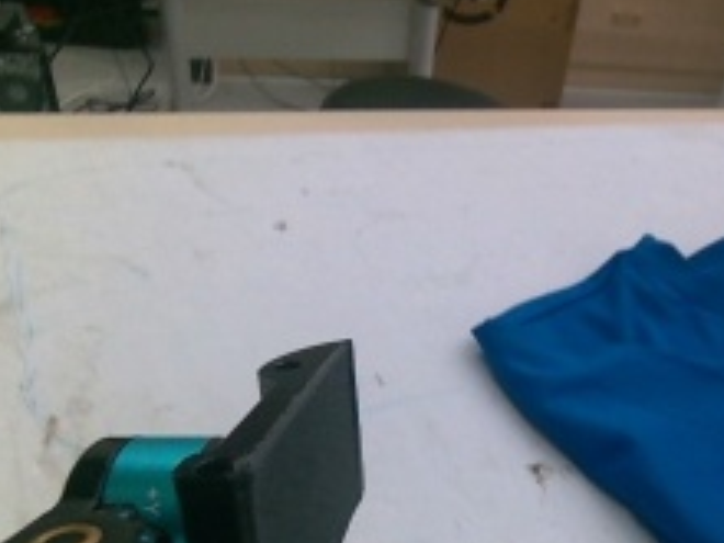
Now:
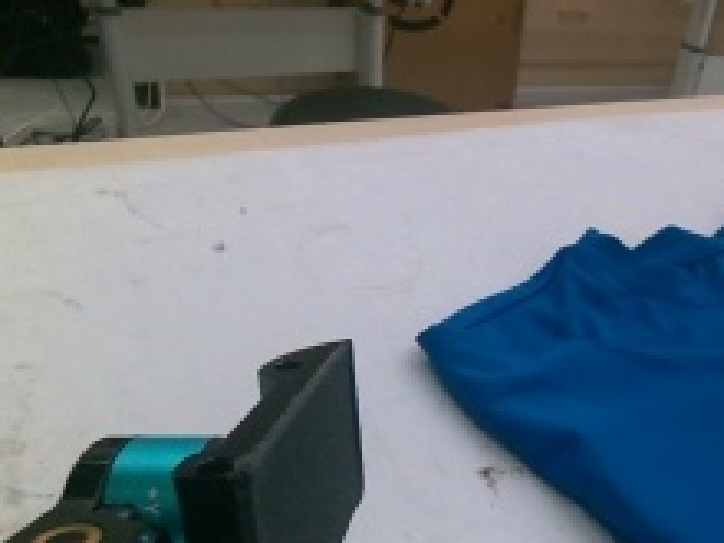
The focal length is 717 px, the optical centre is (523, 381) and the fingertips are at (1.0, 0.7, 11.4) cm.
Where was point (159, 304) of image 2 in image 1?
[222, 278]
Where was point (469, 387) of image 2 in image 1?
[522, 383]
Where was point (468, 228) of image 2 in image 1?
[524, 225]
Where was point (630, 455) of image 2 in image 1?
[679, 463]
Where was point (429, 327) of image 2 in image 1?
[485, 320]
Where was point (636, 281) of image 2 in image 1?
[690, 290]
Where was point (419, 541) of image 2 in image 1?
[468, 531]
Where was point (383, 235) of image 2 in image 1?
[440, 226]
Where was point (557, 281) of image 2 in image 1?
[612, 284]
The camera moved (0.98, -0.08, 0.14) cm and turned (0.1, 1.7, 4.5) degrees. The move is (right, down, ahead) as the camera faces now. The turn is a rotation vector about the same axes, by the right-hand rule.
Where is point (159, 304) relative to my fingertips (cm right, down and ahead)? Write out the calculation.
In image 1: (222, 278)
Lens distortion: small
Corrected for the turn = (222, 278) rotated by (-0.1, -1.7, -4.5) degrees = (189, 303)
Shift in x = 189 - 159 = 30 px
Pixels from centre = 189 - 523 = -334 px
Depth = (focal length · move right - pixels from centre · move ahead) / shift = (717 · 0.98 - (-334) · 0.14) / 30 = (702.66 - (-46.76)) / 30 = 749.42 / 30 = 25.0 cm
Right of the camera = (x - centre x) · depth / focal length = (159 - 523) · 25.0 / 717 = -12.7 cm
Down from the camera = (y - centre y) · depth / focal length = (304 - 381) · 25.0 / 717 = -2.7 cm
From the fingertips = (right, down, depth) - fingertips = (-12.7, -2.7, 25.0) - (1.0, 0.7, 11.4) = (-13.7, -3.4, 13.6) cm
If I closed now, would that point be between the fingertips? no
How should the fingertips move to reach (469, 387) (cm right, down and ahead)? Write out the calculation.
In image 1: (522, 383)
Lens distortion: small
Corrected for the turn = (522, 383) rotated by (-0.1, -1.7, -4.5) degrees = (501, 385)
Shift in x = 501 - 469 = 32 px
Pixels from centre = 501 - 523 = -22 px
Depth = (focal length · move right - pixels from centre · move ahead) / shift = (717 · 0.98 - (-22) · 0.14) / 32 = (702.66 - (-3.08)) / 32 = 705.74 / 32 = 22.1 cm
Right of the camera = (x - centre x) · depth / focal length = (469 - 523) · 22.1 / 717 = -1.7 cm
Down from the camera = (y - centre y) · depth / focal length = (387 - 381) · 22.1 / 717 = 0.2 cm
From the fingertips = (right, down, depth) - fingertips = (-1.7, 0.2, 22.1) - (1.0, 0.7, 11.4) = (-2.7, -0.5, 10.7) cm
If I closed now, would that point be between the fingertips? no
